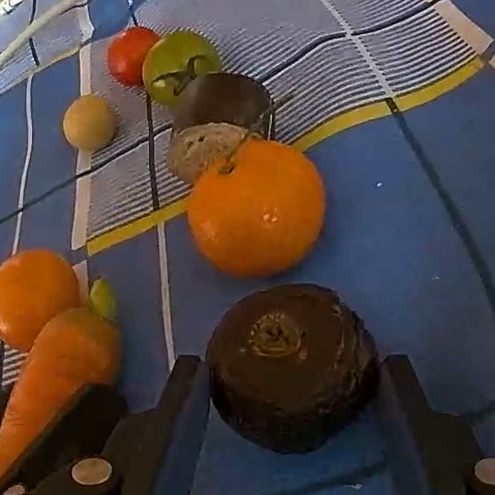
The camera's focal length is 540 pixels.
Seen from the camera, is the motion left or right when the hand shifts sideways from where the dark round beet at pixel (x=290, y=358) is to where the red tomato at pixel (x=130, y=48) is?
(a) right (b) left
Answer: (b) left
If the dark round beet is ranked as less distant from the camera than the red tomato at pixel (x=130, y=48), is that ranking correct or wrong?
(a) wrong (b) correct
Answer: (b) correct
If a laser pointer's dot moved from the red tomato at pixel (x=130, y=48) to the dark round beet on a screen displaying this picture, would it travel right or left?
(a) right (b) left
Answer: (a) right
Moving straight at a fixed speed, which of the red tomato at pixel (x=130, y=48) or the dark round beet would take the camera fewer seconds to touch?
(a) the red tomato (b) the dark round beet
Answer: (b) the dark round beet
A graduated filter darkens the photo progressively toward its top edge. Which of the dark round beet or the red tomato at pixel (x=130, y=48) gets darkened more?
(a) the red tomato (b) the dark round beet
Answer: (a) the red tomato
